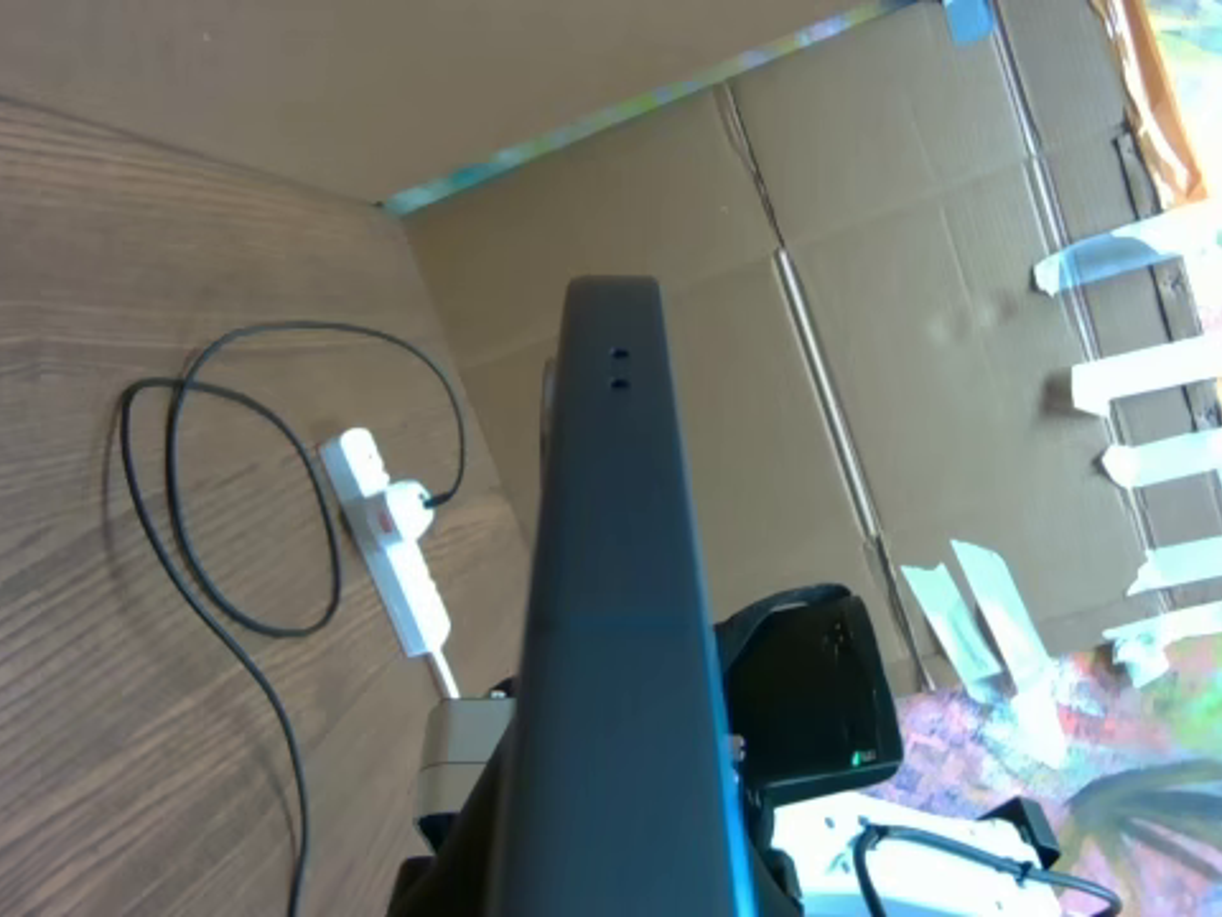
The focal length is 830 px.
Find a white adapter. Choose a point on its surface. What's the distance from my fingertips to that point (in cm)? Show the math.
Where the fingertips would meet: at (604, 753), depth ≈ 9.5 cm
White adapter: at (388, 513), depth ≈ 69.4 cm
Ahead = object depth - fingertip depth = 69.4 - 9.5 = 59.9 cm
Right of the fingertips ≈ -18.8 cm
Down from the fingertips ≈ 1.1 cm
Total distance = sqrt(ahead^2 + right^2 + down^2) = sqrt(59.9^2 + (-18.8)^2 + 1.1^2) = 62.8 cm
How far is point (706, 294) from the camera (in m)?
1.036
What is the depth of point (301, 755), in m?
0.558
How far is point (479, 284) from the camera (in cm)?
107.8
